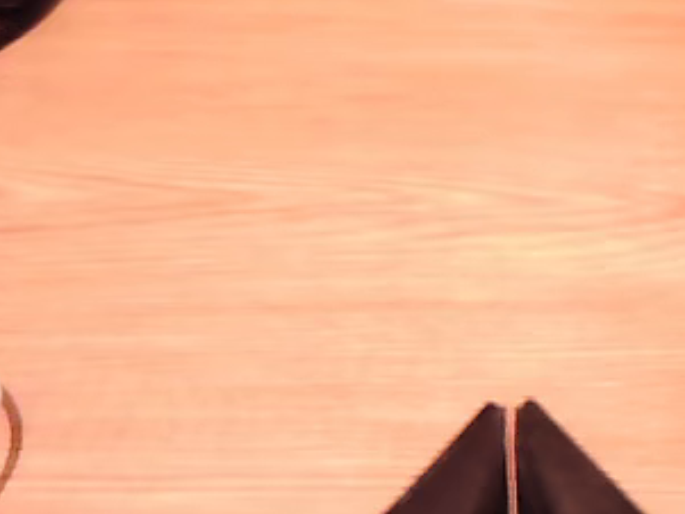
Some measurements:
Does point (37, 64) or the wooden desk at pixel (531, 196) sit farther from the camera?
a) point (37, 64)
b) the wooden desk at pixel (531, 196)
a)
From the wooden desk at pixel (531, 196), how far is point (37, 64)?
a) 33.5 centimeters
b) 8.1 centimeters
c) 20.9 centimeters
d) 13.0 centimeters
c)
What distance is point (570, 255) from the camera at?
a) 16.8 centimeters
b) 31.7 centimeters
b)
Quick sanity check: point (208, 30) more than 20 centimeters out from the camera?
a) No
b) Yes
b)
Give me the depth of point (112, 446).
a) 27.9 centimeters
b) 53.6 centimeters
a)
